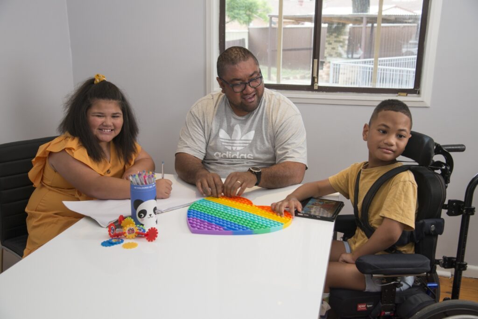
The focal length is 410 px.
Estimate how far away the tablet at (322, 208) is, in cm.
148.5
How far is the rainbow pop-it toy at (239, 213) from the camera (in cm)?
133.4
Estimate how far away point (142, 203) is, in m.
1.25
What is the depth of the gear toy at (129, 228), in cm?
123.1
